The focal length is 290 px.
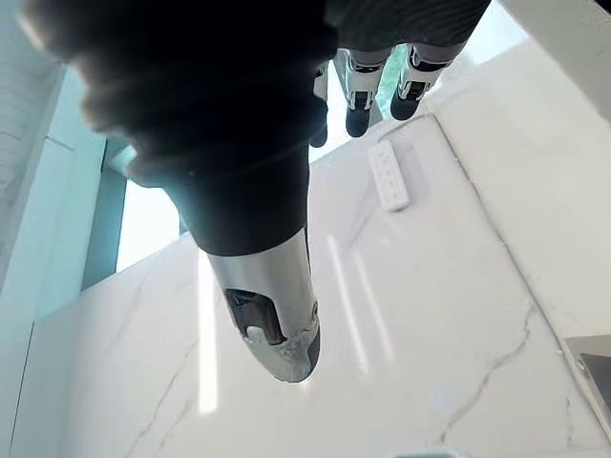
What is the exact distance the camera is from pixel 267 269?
0.07 meters

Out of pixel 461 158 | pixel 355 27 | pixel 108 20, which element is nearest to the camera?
pixel 108 20

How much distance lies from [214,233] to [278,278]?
0.064ft

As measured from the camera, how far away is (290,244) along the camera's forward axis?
70 millimetres

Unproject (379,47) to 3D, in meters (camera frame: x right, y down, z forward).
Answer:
(0.024, -0.058, 0.087)

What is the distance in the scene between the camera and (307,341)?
0.09 m

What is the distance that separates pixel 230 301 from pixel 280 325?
0.050 feet

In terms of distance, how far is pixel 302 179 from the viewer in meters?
0.07

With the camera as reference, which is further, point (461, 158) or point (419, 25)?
point (461, 158)

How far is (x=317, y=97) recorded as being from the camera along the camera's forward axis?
65 millimetres

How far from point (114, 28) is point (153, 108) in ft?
0.04

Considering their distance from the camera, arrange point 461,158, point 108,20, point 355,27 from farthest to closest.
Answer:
point 461,158 → point 355,27 → point 108,20

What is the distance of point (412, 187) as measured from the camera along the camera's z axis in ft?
2.18

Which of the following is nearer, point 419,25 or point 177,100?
point 177,100

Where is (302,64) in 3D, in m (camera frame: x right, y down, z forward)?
(0.001, -0.037, 0.060)

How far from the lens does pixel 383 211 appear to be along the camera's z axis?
0.68 m

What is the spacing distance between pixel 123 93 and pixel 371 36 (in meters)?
0.07

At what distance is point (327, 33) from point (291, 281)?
0.06 m

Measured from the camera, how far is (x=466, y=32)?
0.09 m

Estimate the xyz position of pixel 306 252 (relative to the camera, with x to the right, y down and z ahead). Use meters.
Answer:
(0.002, 0.003, 0.080)

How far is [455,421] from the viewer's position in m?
0.49

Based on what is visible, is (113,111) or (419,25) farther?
(419,25)
